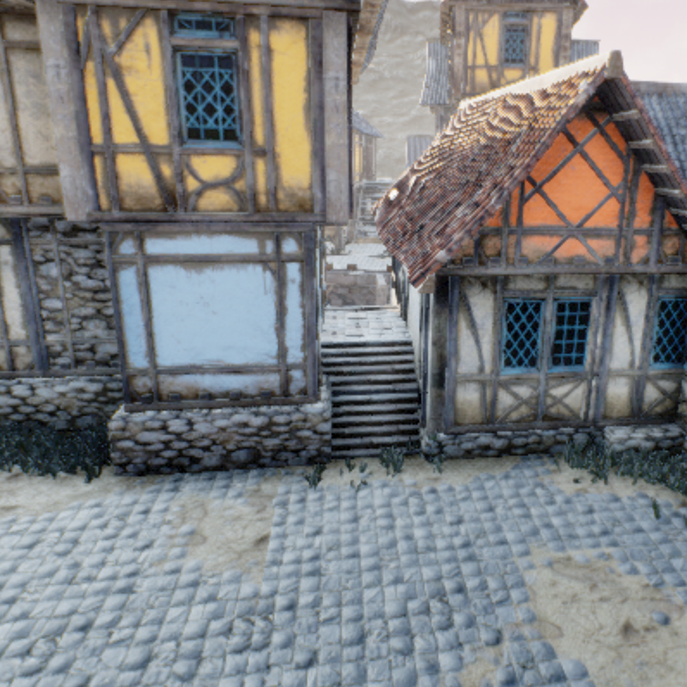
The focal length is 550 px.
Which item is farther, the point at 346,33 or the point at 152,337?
the point at 152,337

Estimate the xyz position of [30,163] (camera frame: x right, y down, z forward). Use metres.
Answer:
(-4.74, -2.84, 9.15)

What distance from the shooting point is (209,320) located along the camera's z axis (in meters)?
9.03

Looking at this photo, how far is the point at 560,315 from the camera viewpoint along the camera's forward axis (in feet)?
28.9

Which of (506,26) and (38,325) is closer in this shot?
(38,325)

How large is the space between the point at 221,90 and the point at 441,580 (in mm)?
7230

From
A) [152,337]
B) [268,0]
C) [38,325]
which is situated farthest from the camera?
[38,325]

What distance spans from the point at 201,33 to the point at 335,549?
23.8 ft

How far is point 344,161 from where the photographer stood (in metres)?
8.26

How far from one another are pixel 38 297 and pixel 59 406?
1.99 meters

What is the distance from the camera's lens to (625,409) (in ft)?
30.9

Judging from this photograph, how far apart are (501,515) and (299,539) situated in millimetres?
2880

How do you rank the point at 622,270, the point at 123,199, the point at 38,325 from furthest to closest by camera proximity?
the point at 38,325
the point at 123,199
the point at 622,270

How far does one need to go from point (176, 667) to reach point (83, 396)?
6001 mm

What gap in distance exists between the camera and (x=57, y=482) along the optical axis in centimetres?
957

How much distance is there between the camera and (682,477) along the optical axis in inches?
322

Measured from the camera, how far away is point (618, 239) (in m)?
7.82

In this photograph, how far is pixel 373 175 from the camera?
39164mm

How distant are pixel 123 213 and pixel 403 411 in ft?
18.3

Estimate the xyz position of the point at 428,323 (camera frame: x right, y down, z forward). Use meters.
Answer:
(1.47, -0.35, 9.12)

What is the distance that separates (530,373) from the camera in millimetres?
9150

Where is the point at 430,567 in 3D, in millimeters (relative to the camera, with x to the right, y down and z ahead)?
(1163, 2822, 7222)

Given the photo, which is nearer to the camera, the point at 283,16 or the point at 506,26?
the point at 283,16
